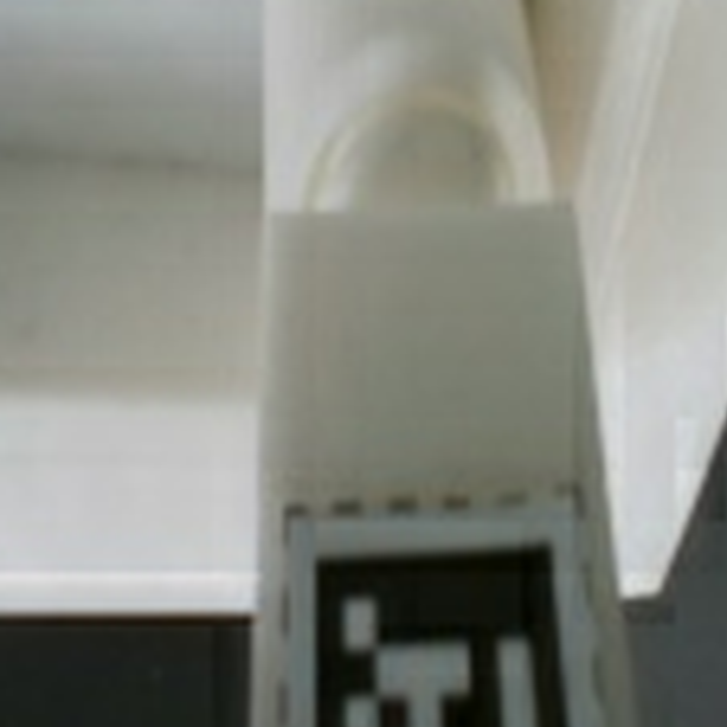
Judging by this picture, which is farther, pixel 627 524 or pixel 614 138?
pixel 627 524

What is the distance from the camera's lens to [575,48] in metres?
0.119

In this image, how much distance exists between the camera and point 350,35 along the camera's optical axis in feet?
0.358

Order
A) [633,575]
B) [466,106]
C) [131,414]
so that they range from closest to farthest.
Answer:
[466,106]
[131,414]
[633,575]

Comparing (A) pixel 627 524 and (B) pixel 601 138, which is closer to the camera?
(B) pixel 601 138

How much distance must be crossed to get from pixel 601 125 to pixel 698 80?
0.42 inches

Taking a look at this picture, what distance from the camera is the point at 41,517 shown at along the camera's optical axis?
0.139 metres

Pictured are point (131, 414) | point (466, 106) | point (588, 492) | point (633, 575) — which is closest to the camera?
point (588, 492)

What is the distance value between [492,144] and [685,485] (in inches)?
2.00

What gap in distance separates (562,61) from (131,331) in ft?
0.193

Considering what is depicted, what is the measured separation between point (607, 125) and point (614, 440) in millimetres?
34

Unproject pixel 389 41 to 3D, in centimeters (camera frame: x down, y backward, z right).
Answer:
(-1.9, -10.7, 0.3)

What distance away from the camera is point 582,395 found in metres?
0.082

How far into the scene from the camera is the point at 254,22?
0.448 feet

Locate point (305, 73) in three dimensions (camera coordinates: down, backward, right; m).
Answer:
(-0.018, -0.112, -0.006)

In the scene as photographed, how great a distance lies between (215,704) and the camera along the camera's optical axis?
215mm

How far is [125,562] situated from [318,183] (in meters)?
0.051

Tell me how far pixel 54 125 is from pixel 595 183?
2.93 inches

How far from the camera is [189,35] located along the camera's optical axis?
0.137 meters

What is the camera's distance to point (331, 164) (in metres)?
0.112

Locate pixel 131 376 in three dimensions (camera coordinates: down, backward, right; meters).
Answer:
(0.001, -0.131, -0.030)

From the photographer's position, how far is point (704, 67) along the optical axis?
0.365ft
